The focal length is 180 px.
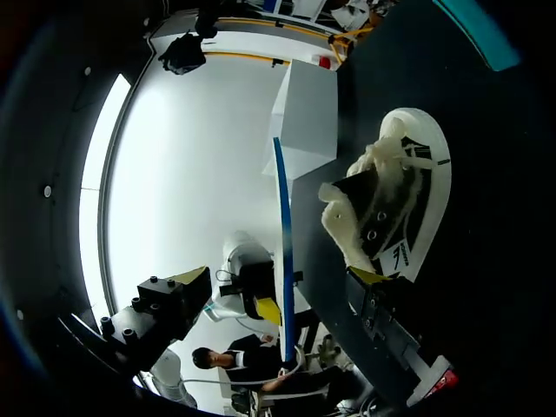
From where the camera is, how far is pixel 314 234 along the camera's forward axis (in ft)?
1.600

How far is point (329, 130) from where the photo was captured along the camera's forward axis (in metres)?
0.412

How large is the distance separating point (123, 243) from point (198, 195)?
1022mm

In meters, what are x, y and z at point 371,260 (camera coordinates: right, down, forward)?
(0.085, 0.050, 0.149)

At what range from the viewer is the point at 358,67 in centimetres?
30.9

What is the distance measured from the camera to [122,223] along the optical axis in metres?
1.366

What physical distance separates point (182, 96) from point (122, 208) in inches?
51.47

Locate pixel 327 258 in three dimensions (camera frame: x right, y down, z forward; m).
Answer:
(0.109, 0.119, 0.398)

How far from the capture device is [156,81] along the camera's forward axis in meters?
1.410

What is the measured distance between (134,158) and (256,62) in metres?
1.680

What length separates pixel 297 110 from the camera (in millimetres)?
395

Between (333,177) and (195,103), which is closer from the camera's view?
(333,177)

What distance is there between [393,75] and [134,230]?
2.069 m

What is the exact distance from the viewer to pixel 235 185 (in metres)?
1.584

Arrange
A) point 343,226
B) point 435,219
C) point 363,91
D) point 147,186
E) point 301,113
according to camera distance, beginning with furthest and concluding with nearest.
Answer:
point 147,186, point 301,113, point 363,91, point 343,226, point 435,219

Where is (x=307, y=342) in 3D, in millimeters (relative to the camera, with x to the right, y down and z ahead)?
(320, 1574, 1673)

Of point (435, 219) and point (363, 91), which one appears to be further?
point (363, 91)

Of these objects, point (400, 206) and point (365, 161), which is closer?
point (400, 206)

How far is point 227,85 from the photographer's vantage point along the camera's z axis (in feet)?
5.040

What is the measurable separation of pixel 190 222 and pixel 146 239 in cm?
52.4

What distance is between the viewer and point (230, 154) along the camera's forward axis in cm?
156.7

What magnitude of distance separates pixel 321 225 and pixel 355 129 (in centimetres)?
24.6

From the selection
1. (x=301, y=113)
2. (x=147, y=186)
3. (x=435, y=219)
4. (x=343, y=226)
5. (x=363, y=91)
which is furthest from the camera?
(x=147, y=186)
